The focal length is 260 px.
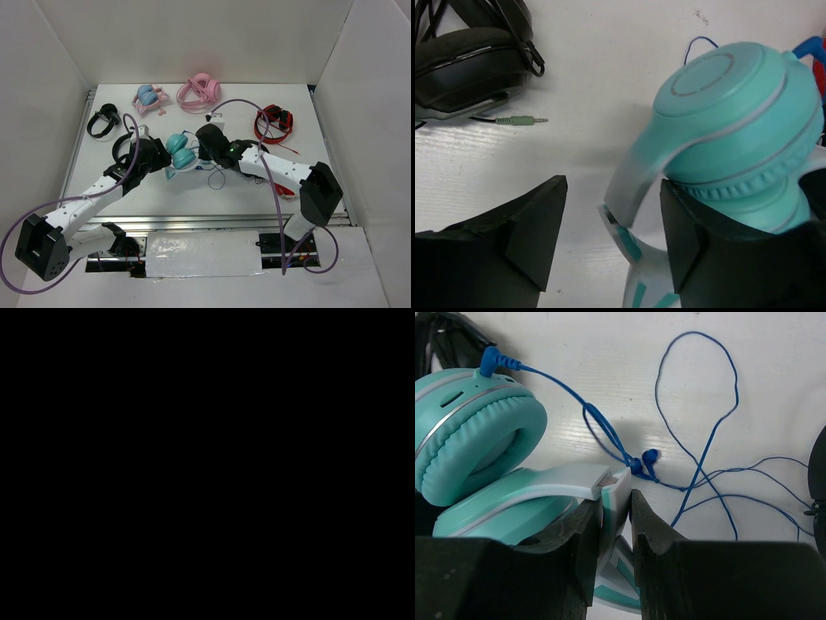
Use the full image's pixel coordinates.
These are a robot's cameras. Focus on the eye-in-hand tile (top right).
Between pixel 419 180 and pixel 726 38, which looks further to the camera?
pixel 726 38

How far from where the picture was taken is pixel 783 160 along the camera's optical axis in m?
0.101

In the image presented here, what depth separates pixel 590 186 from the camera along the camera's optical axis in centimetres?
27.5

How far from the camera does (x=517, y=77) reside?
19.2cm

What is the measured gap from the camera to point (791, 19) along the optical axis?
40.0cm

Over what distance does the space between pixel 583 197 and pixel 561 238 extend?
0.153 feet

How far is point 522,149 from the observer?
9.73 inches

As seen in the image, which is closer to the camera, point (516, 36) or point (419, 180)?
point (516, 36)

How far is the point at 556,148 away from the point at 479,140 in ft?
0.224

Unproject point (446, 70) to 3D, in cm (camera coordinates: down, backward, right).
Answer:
(-5.3, -16.3, -11.1)

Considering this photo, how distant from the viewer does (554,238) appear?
12.4 cm

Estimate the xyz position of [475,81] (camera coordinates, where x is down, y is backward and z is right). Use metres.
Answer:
(-0.049, -0.172, -0.098)

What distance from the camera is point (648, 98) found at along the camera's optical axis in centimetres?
30.1

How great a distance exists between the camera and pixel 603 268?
28.2 centimetres

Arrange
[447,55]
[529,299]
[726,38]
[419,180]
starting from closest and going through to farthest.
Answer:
[529,299]
[447,55]
[419,180]
[726,38]

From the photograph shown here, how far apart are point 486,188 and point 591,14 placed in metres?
0.205

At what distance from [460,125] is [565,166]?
0.101 meters
